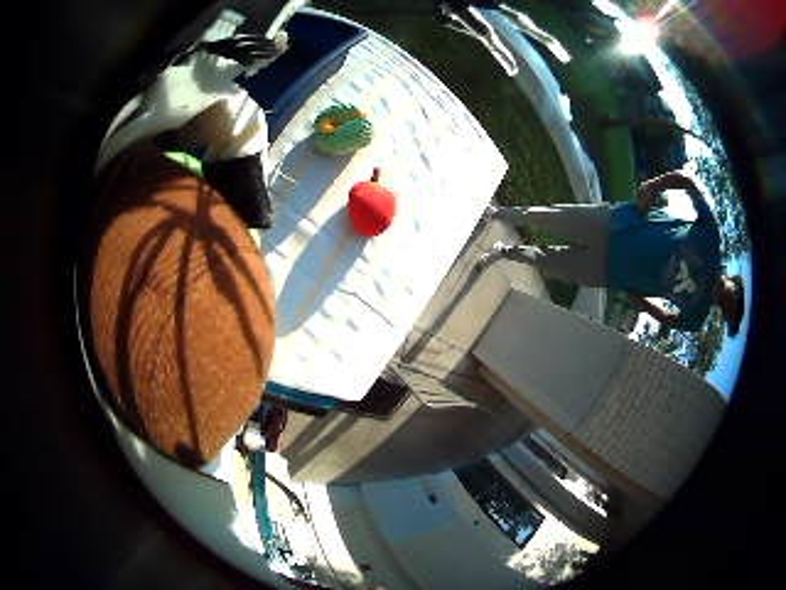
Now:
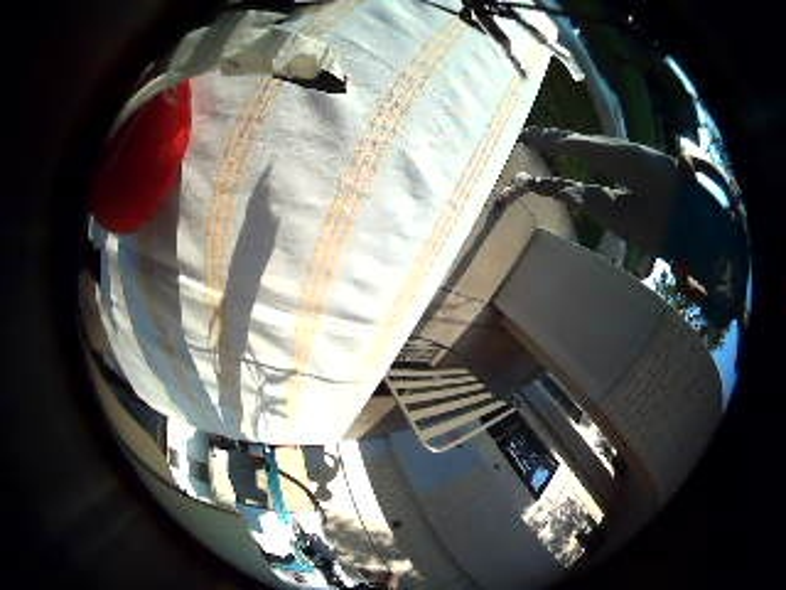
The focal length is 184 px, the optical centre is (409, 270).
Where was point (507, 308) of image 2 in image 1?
[484, 357]
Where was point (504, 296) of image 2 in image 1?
[481, 347]
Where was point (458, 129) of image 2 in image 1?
[448, 234]
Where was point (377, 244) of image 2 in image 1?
[422, 265]
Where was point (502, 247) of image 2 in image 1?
[480, 302]
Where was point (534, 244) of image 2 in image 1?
[508, 301]
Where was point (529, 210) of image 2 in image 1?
[505, 273]
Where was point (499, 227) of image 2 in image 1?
[478, 286]
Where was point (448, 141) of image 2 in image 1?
[445, 238]
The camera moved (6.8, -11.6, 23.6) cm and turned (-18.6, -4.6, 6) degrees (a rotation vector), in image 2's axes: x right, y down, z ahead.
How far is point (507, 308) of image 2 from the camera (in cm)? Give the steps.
In image 1: (484, 357)
Lens distortion: too large to triangulate
Depth by eye ≈ 142.8 cm
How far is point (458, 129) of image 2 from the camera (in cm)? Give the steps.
In image 1: (448, 234)
Lens distortion: too large to triangulate
Depth by eye ≈ 9.2 cm
